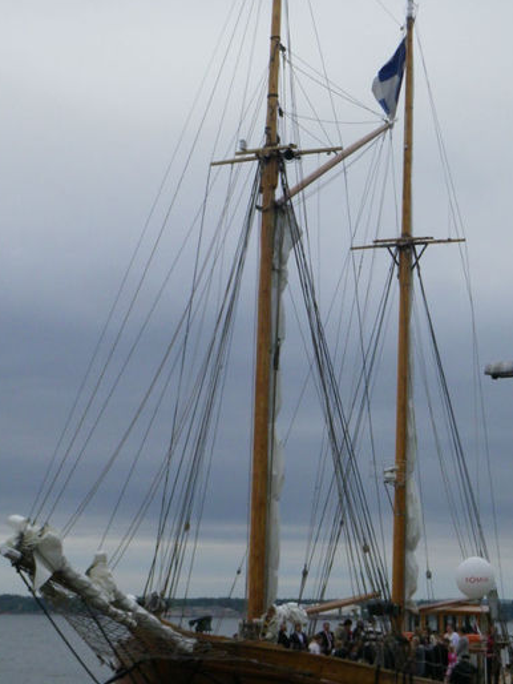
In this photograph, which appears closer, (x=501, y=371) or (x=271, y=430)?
(x=501, y=371)

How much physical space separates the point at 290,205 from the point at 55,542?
13.3 meters

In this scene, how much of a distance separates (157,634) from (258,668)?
2241 mm

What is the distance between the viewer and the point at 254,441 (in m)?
35.2

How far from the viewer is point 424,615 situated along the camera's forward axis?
144 feet

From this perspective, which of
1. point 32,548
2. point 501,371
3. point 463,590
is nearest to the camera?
point 501,371

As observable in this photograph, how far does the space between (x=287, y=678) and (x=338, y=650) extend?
15.6 feet

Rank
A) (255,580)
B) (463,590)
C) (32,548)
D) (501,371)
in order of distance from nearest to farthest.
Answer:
(501,371), (32,548), (255,580), (463,590)

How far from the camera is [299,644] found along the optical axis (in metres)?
32.2

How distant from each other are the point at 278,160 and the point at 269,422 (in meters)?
7.18

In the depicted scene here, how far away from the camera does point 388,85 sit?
4765 cm

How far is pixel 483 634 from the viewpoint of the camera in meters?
42.8

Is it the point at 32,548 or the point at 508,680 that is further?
the point at 508,680

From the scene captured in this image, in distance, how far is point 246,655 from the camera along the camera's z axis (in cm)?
2976

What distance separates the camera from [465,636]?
39.5 metres

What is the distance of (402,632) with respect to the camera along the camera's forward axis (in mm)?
38591

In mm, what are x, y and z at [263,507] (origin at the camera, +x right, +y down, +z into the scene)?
(178, 3993, 34767)

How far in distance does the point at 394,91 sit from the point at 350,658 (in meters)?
21.0

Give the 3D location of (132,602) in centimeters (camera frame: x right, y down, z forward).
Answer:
(-251, 525, 2917)

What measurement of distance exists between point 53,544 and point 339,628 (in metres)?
10.8

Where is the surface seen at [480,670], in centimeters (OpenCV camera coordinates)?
(588, 861, 3756)

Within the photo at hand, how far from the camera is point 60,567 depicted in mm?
28392
